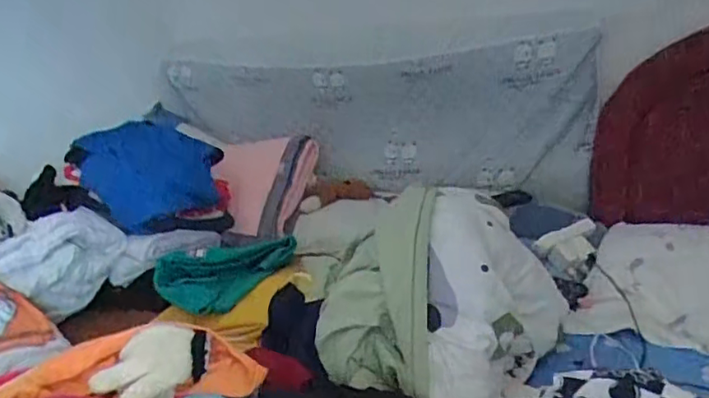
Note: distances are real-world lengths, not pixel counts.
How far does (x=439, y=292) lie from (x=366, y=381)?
0.556ft

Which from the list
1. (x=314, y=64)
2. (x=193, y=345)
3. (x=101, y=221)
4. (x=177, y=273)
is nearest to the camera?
(x=193, y=345)

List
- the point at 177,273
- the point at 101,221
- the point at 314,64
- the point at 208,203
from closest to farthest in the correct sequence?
the point at 177,273 < the point at 101,221 < the point at 208,203 < the point at 314,64

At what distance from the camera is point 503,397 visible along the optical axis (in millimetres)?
846

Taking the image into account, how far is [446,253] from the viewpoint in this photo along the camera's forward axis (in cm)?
90.7

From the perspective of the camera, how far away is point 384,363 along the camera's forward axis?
2.758ft

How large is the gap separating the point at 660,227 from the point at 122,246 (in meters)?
1.220

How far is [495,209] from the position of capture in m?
1.386

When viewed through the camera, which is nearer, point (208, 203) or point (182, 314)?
point (182, 314)

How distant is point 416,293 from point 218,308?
484mm

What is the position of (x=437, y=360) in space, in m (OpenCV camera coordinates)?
(0.113, 0.221, 0.814)

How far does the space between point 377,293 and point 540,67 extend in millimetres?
1039

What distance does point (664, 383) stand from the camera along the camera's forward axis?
59.8 centimetres

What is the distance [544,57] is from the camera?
5.291ft

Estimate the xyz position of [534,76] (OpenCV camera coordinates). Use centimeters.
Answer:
(50.1, -34.3, 165.4)

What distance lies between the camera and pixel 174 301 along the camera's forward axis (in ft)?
3.909

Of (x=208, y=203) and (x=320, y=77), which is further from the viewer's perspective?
(x=320, y=77)

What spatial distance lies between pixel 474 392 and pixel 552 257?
1.928 ft

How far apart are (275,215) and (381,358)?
904 millimetres

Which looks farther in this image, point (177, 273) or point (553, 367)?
point (177, 273)

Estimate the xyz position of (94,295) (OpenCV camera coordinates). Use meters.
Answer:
(-0.569, 0.212, 1.301)

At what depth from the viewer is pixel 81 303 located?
128.3 centimetres

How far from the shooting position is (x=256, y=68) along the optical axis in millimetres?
1924
